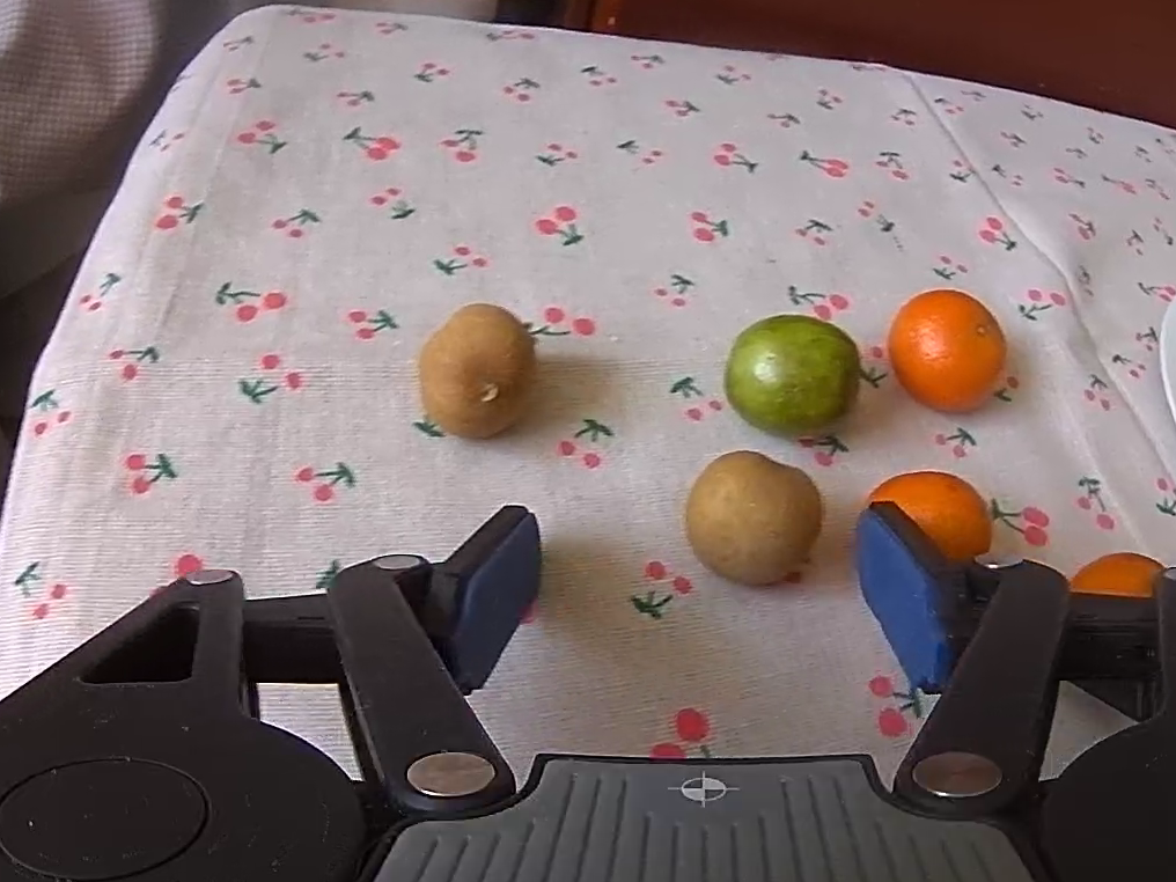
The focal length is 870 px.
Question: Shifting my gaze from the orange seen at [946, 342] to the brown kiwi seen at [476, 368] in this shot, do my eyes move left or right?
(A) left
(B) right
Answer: A

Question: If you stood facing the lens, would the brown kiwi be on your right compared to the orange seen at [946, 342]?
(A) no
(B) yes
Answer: B

